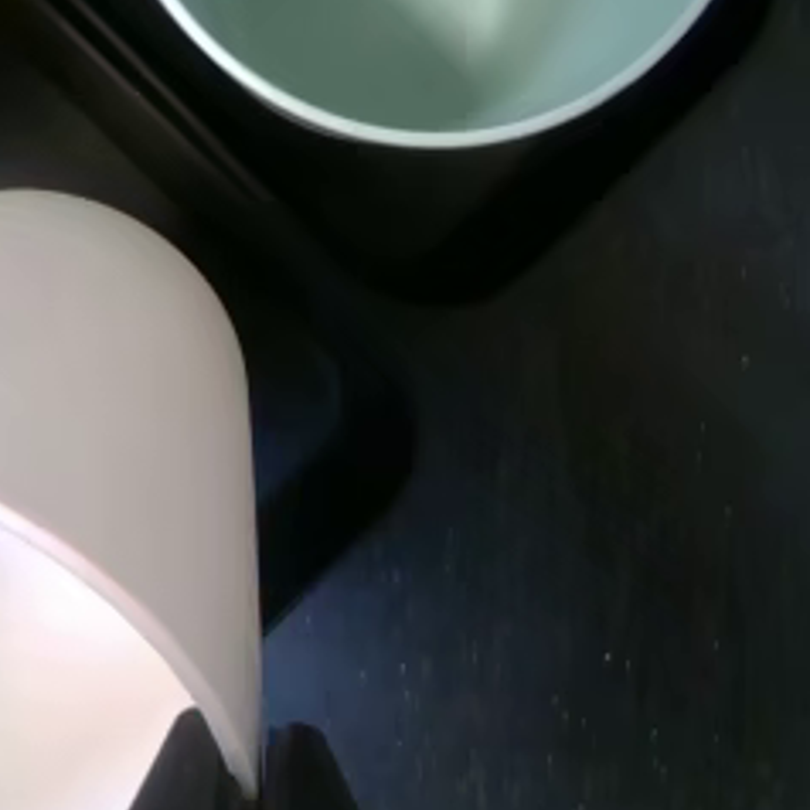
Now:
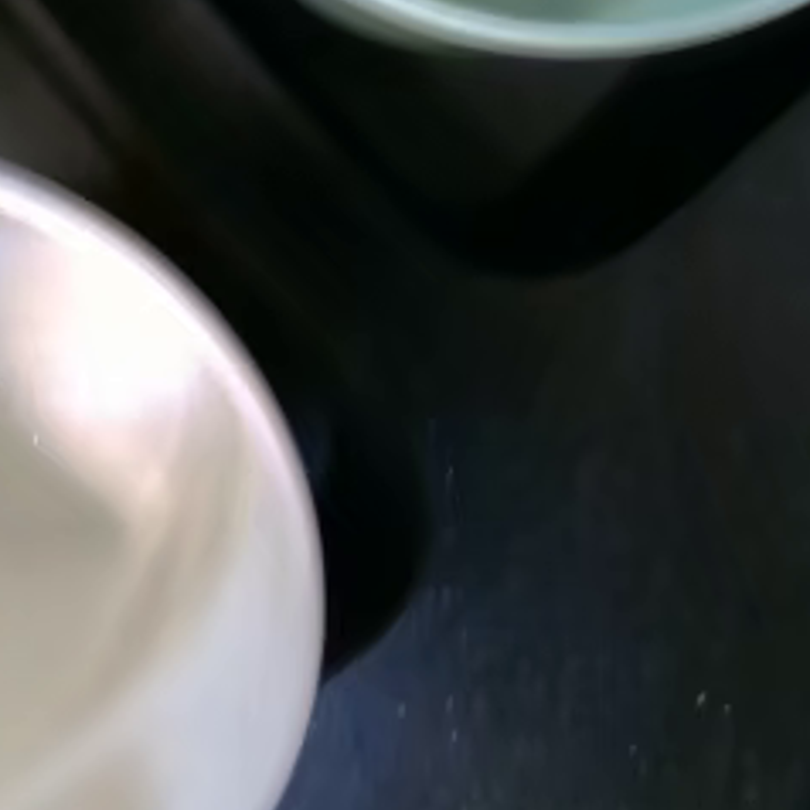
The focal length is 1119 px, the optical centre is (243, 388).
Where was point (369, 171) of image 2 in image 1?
[321, 237]
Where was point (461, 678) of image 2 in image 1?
[410, 646]
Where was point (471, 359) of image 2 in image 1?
[407, 383]
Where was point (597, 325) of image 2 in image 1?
[505, 353]
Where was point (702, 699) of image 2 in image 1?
[608, 657]
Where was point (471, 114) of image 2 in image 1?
[399, 190]
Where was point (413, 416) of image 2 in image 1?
[363, 431]
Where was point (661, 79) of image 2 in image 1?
[546, 160]
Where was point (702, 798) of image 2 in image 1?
[613, 741]
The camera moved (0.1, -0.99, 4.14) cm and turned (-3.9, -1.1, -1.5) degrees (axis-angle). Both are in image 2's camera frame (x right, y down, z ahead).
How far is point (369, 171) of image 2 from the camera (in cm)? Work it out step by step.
Same point in image 1: (321, 237)
Lens distortion: small
Corrected for the turn = (321, 237) rotated by (3.9, 1.1, 1.5) degrees = (349, 161)
Shift in x = 349 - 369 = -20 px
Pixels from centre = 349 - 243 = 106 px
Depth = (focal length × move right - pixels from centre × move ahead) / shift = (1119 × 0.1 - 106 × 4.14) / (-20) = (111.9 - 438.84) / (-20) = -326.94 / (-20) = 16.3 cm
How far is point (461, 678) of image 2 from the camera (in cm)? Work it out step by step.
Same point in image 1: (410, 646)
Lens distortion: small
Corrected for the turn = (410, 646) rotated by (3.9, 1.1, 1.5) degrees = (424, 572)
Shift in y = 572 - 678 = -106 px
Pixels from centre = 572 - 388 = 184 px
Depth = (focal length × move down - pixels from centre × move ahead) / shift = (1119 × (-0.99) - 184 × 4.14) / (-106) = (-1107.81 - 761.76) / (-106) = -1869.57 / (-106) = 17.6 cm
